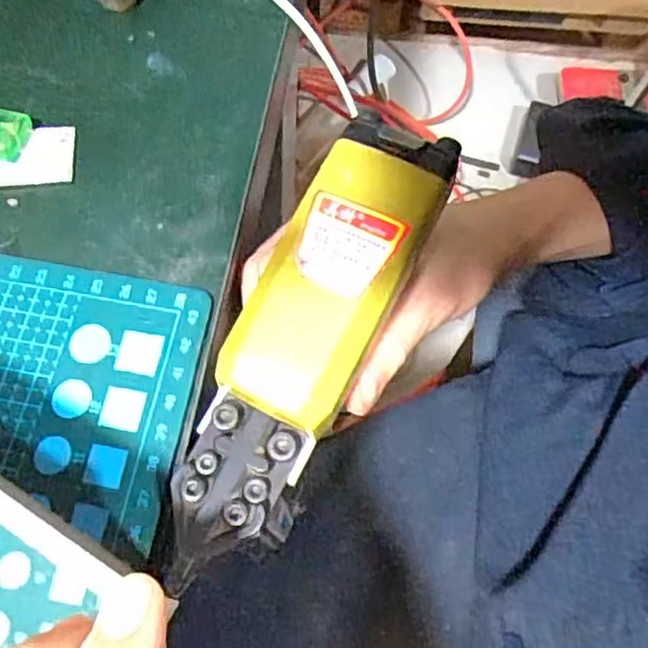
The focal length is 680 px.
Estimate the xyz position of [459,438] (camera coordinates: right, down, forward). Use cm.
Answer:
(7.5, 6.4, 40.1)

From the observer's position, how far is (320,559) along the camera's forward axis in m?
0.389

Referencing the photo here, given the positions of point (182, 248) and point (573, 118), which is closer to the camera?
point (182, 248)

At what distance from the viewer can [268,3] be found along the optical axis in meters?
0.289

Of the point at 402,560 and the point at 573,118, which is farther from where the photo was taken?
the point at 402,560

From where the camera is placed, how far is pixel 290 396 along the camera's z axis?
0.192 metres

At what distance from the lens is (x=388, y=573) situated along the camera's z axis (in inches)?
15.02

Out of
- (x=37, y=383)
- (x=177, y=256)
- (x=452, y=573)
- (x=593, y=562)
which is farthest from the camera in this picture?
(x=452, y=573)

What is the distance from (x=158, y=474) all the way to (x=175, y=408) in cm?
2.1

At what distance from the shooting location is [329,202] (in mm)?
208

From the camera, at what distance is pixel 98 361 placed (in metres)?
0.220

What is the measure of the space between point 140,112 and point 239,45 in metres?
0.053

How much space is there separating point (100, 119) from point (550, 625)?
295 millimetres

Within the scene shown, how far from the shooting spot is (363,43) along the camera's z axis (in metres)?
1.257

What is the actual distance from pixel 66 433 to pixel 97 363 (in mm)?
24

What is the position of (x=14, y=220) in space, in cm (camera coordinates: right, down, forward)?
(-11.4, -3.8, 24.3)

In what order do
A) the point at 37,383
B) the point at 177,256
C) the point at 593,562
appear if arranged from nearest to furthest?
1. the point at 37,383
2. the point at 177,256
3. the point at 593,562

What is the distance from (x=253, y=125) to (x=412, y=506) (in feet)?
0.757

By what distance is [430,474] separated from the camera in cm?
39.6

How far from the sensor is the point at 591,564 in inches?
13.23

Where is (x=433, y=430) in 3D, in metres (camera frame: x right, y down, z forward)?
(0.062, 0.060, 0.407)

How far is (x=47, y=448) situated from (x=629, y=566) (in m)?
0.263
